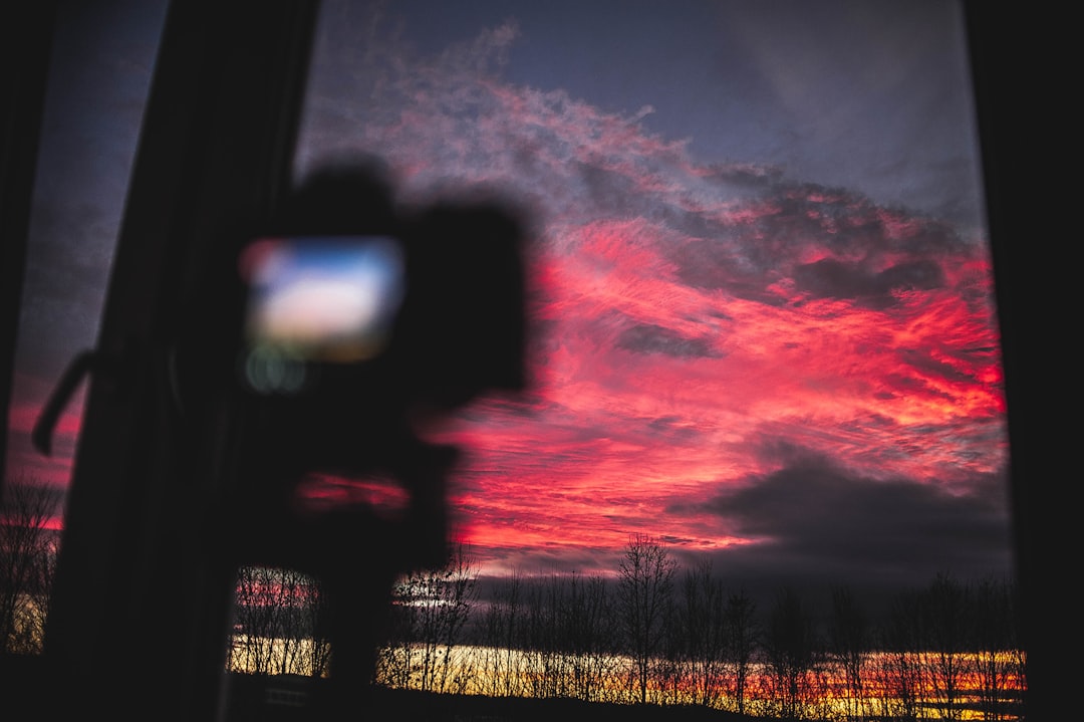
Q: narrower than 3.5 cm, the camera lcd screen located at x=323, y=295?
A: No
